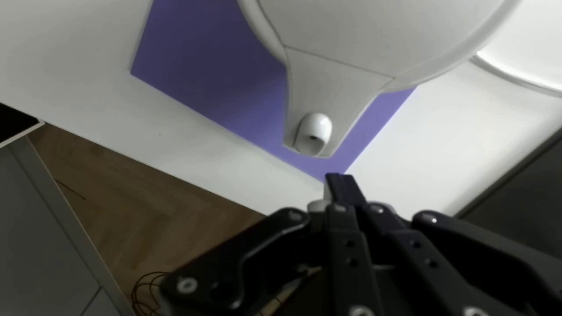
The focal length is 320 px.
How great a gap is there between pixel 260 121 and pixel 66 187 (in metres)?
1.357

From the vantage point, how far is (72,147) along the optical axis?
1.256 m

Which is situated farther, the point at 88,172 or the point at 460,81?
the point at 88,172

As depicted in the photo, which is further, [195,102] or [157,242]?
[157,242]

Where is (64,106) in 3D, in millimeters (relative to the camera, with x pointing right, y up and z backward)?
(-251, 61, -371)

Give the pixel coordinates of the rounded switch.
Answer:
(314, 133)

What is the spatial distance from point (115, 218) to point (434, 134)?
56.74 inches

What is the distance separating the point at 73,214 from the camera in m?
1.411

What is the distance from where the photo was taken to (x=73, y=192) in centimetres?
137.6

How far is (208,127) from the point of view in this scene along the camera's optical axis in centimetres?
36.5

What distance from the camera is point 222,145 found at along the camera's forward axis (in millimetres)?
375

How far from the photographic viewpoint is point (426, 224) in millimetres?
117

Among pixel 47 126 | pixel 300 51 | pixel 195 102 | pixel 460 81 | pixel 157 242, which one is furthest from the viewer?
pixel 157 242

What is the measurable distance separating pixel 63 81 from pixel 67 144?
1.076 m

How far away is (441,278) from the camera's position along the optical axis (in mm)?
81

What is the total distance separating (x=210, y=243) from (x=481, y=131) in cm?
129.9

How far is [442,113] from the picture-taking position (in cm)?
32.7

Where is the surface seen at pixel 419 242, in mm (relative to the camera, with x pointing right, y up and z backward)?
(41, -25, -98)
